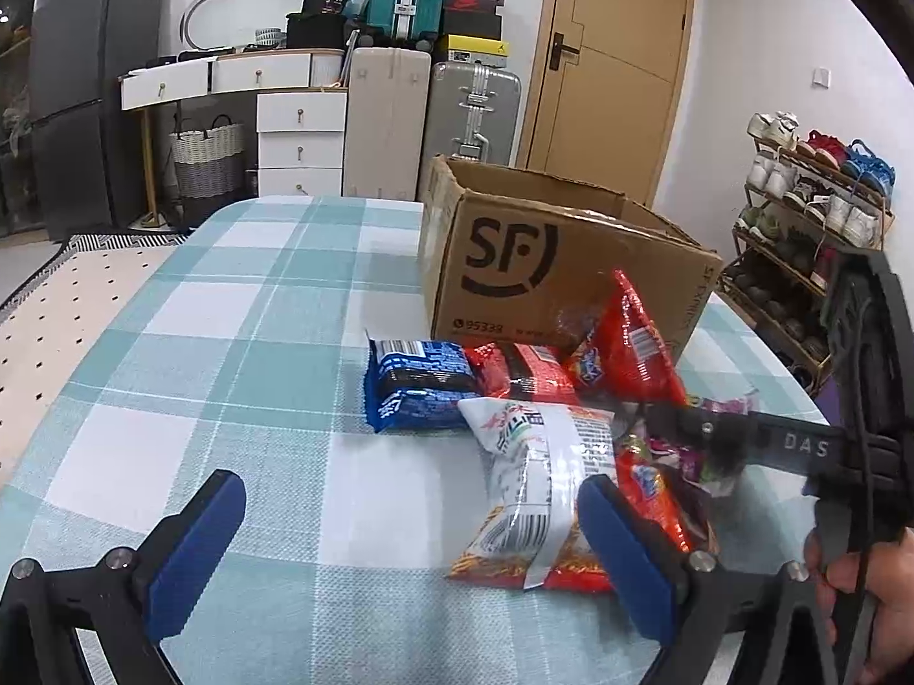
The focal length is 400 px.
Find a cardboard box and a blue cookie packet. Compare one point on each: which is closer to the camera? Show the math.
Cardboard box: at (520, 268), depth ~ 22.1 cm
Blue cookie packet: at (416, 382), depth ~ 19.8 cm
Comparison: 19.8 < 22.1
Closer to the camera: blue cookie packet
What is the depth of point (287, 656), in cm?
11.1
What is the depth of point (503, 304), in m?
0.24
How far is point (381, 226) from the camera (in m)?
0.44
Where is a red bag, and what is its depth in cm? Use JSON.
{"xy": [624, 356], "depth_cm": 19.9}
